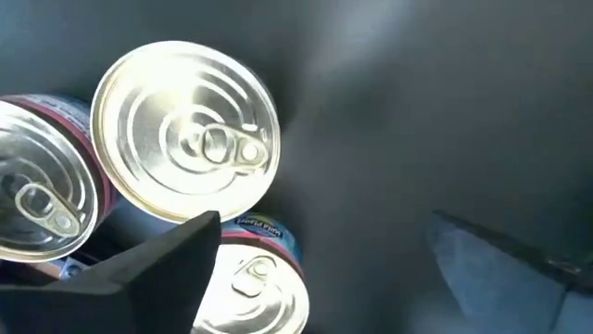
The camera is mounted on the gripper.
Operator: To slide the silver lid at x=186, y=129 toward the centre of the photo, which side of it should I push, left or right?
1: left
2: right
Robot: 1
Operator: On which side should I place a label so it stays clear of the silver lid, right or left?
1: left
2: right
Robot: 2
